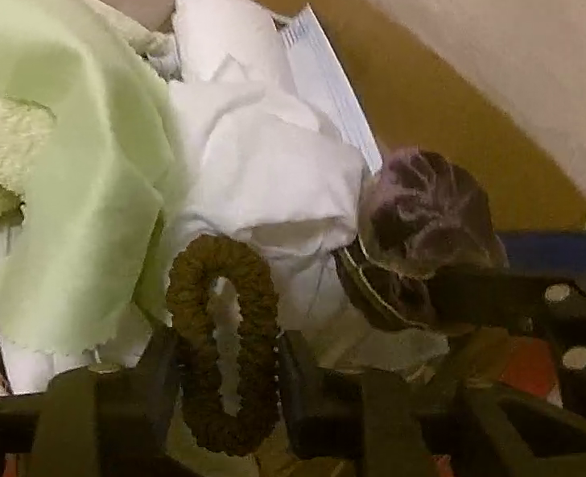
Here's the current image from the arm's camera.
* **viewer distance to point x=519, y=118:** 0.251 metres
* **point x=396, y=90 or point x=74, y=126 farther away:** point x=396, y=90
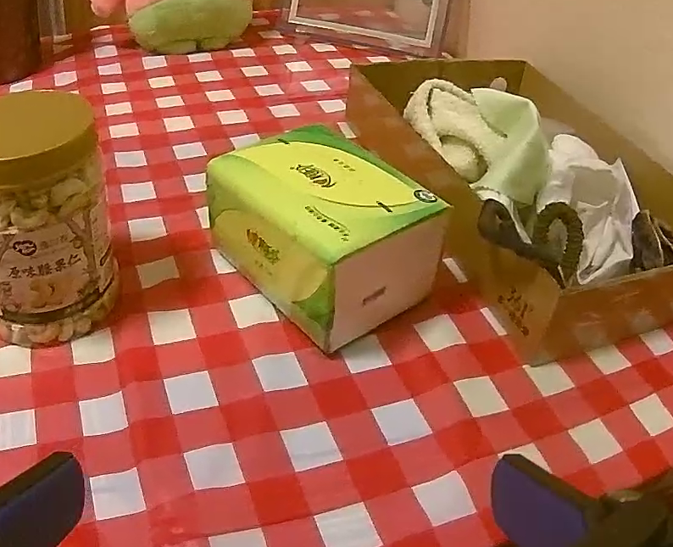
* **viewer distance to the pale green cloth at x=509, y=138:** 0.437 metres
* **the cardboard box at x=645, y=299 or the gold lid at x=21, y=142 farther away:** the cardboard box
